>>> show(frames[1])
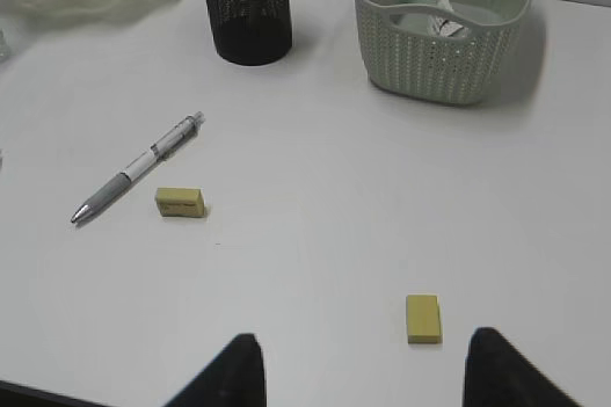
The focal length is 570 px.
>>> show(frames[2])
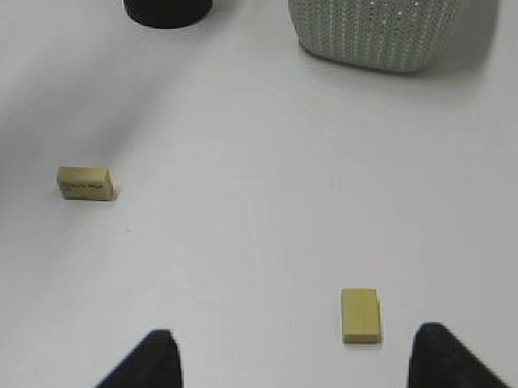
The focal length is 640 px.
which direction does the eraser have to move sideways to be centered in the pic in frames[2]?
left
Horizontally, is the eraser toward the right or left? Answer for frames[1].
right
